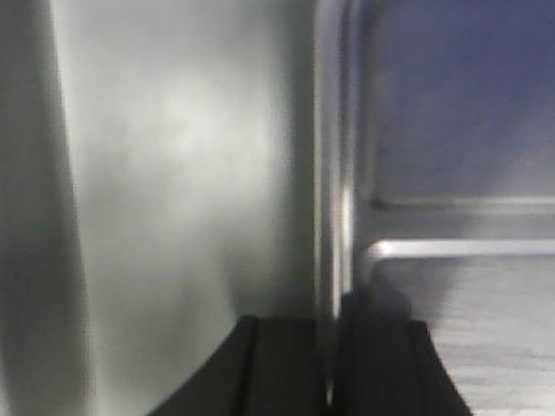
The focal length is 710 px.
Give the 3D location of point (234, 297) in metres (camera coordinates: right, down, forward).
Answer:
(-0.008, 0.016, 0.129)

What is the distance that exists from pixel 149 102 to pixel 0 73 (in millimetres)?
23

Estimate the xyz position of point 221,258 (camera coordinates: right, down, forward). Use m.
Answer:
(-0.010, 0.009, 0.126)

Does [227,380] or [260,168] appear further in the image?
[260,168]

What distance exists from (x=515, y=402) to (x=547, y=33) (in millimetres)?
67

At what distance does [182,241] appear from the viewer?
126 millimetres

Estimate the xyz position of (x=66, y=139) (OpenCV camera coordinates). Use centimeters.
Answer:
(-3.5, -1.1, 12.1)

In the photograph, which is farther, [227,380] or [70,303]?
[70,303]

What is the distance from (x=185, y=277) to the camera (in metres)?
0.128

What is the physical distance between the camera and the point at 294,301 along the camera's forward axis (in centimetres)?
12.7

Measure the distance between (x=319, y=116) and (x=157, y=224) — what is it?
0.117 ft

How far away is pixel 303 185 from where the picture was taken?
0.121m

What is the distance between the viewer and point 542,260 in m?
0.119

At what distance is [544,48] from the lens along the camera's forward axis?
0.359ft

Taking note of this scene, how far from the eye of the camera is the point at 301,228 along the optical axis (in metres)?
0.123

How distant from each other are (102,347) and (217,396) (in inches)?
2.00

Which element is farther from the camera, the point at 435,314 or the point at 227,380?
the point at 435,314

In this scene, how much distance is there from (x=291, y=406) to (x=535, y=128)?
60 mm

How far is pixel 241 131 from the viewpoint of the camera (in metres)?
0.118

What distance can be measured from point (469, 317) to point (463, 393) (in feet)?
0.053

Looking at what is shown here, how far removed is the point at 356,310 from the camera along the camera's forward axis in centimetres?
11.9
